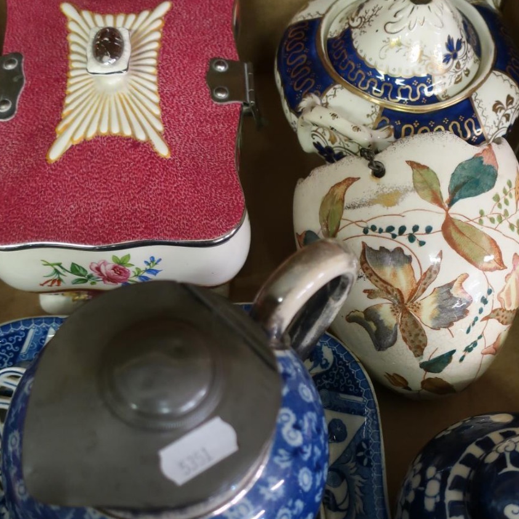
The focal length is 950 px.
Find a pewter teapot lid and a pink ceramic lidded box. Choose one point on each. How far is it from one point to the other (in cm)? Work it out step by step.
Pewter teapot lid: pixel (151, 404), depth ≈ 37.6 cm
Pink ceramic lidded box: pixel (114, 126), depth ≈ 55.3 cm
Gap in the image plane ≈ 15.9 cm
Depth gap = 55.3 − 37.6 = 17.7 cm
Straight-line distance = √(gap in the image plane² + depth gap²) = √(15.9² + 17.7²) = 23.8 cm
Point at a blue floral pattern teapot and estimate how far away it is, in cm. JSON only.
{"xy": [176, 438], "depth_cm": 37.7}
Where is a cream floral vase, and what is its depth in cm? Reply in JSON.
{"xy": [426, 255], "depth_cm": 53.2}
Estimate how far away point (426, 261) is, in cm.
53.3
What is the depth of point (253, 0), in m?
0.687
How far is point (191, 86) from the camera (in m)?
0.571
